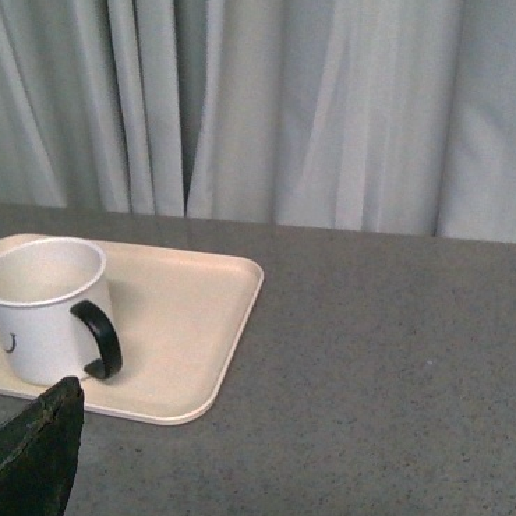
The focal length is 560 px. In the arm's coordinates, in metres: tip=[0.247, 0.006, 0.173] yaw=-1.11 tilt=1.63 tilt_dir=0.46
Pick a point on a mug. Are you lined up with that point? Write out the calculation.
Mug: pixel (67, 324)
Where the gripper would land if it went straight down: below the picture
Error right in the picture ≈ -0.160 m
Error up in the picture ≈ 0.272 m
Picture right, in the arm's axes = (cos(yaw), sin(yaw)) = (cos(-1.11), sin(-1.11)) = (0.445, -0.896)
Picture up, in the arm's axes = (-sin(yaw), cos(yaw)) = (0.896, 0.445)
Move = error right · picture right + error up · picture up = -0.160 · (0.445, -0.896) + 0.272 · (0.896, 0.445) = (0.173, 0.264) m
Goal = tip + move = (0.247, 0.006) + (0.173, 0.264) = (0.420, 0.270) m
Distance to move = √(0.173² + 0.264²) = 0.316 m
Lined up (within 0.02 m)? 0.316 ≥ 0.02, so no
